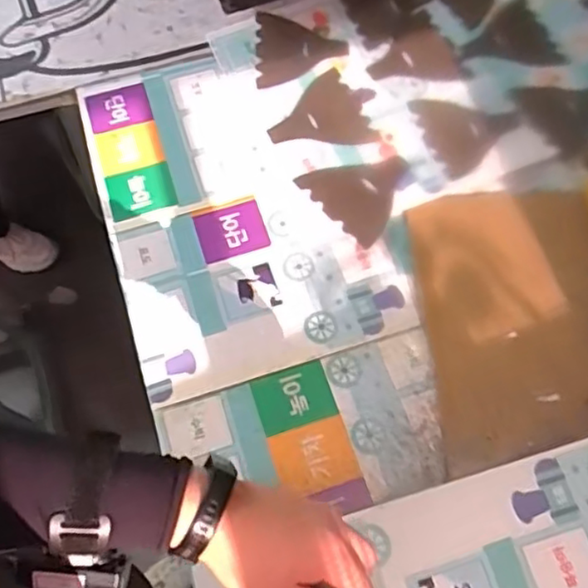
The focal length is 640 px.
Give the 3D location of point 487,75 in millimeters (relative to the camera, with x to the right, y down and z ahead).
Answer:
(279, -313, 918)

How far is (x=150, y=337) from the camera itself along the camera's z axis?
748mm

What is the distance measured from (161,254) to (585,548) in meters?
0.564

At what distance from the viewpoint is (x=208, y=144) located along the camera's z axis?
866 mm

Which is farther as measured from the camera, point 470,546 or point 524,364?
point 524,364

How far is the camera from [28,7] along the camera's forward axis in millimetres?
1011

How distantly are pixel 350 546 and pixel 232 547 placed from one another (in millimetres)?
80

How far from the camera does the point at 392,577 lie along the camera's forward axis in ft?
2.098

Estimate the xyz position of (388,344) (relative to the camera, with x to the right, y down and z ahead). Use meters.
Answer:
(0.109, 0.058, 0.746)

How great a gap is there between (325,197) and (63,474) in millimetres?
520

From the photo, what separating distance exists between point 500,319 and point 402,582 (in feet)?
0.997

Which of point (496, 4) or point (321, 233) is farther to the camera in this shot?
point (496, 4)

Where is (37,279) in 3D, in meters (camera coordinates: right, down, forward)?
(-0.656, -0.037, 1.634)

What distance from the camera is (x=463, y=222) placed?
79.4 cm

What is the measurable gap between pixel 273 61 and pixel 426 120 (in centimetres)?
23.6

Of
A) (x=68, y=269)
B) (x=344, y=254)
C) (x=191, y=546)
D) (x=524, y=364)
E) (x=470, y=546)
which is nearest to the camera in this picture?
(x=191, y=546)

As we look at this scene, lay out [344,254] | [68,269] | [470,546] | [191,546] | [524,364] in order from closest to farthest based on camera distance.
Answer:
[191,546] → [470,546] → [524,364] → [344,254] → [68,269]

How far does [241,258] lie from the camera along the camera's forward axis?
2.598ft

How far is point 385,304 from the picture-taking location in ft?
2.517

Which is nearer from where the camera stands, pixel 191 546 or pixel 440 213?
pixel 191 546

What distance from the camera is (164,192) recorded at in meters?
0.836

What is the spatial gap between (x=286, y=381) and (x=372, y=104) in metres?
0.421

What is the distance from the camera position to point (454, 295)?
2.494ft
